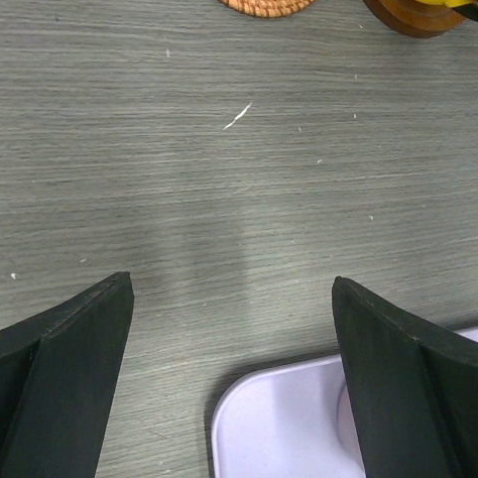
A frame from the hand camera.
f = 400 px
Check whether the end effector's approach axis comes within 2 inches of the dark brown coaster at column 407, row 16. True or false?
false
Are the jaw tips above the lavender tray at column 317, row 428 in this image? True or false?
true
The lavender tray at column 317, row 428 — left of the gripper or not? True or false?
false
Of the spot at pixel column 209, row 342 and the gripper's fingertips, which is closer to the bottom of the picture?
the spot at pixel column 209, row 342
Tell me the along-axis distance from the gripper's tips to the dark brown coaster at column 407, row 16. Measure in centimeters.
20.6 centimeters
